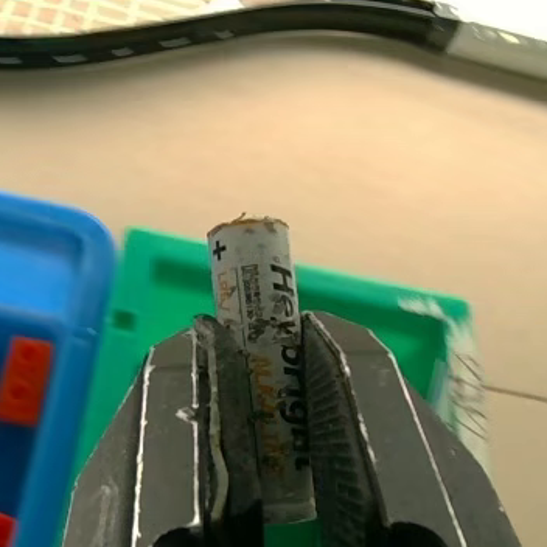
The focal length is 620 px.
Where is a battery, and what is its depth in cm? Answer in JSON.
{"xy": [254, 353], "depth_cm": 9.3}
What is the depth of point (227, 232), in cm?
9.9
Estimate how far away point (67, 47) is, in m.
0.307
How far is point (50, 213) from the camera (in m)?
0.187
